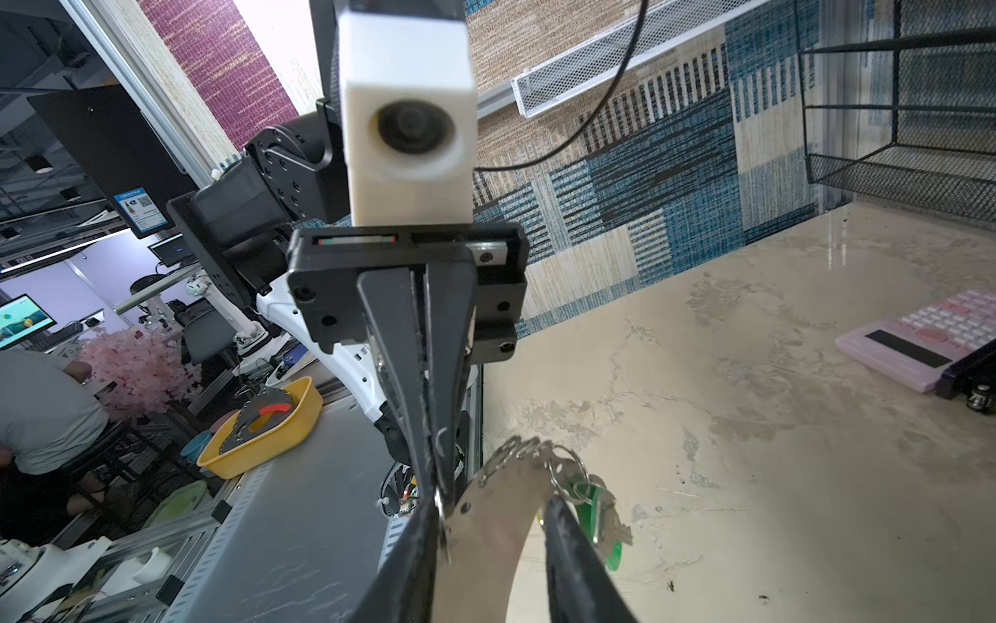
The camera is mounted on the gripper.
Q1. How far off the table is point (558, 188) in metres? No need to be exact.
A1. Its height is 0.21 m.

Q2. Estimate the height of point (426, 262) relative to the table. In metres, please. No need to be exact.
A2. It's 0.34 m up.

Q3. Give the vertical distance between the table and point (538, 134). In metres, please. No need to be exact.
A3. It's 0.30 m up.

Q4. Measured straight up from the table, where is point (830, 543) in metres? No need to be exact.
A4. It's 0.00 m up.

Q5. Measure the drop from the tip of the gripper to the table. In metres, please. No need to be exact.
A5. I'd estimate 0.29 m.

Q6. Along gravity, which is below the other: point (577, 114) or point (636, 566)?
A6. Point (636, 566) is lower.

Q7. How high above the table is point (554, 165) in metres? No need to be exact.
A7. Its height is 0.25 m.

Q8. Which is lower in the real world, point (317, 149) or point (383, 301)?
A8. Point (383, 301) is lower.

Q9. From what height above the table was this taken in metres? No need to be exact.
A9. It's 0.37 m up.

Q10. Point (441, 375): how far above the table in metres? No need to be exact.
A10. It's 0.31 m up.

